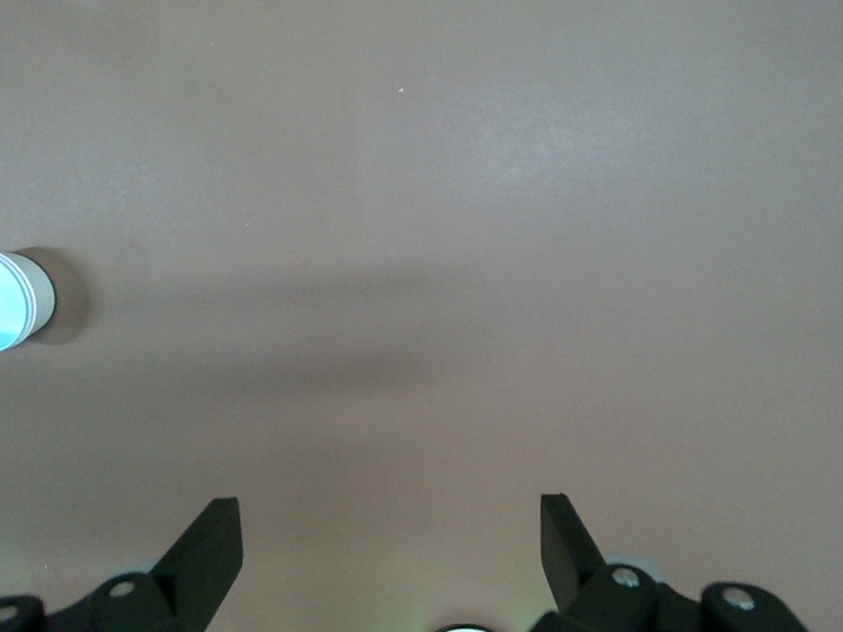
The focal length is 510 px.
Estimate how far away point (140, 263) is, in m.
0.607
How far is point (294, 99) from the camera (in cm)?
55.3
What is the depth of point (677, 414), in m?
0.605
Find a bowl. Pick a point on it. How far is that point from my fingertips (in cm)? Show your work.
Where the fingertips would meet: pixel (391, 503), depth: about 16.4 cm
Bowl: pixel (17, 302), depth: about 55.4 cm
Ahead = object depth - fingertip depth = 55.4 - 16.4 = 39.0 cm
Right of the fingertips: about -43.6 cm
Down from the fingertips: about -7.7 cm
Straight-line distance = sqrt(ahead^2 + right^2 + down^2) = sqrt(39.0^2 + (-43.6)^2 + (-7.7)^2) = 59.0 cm
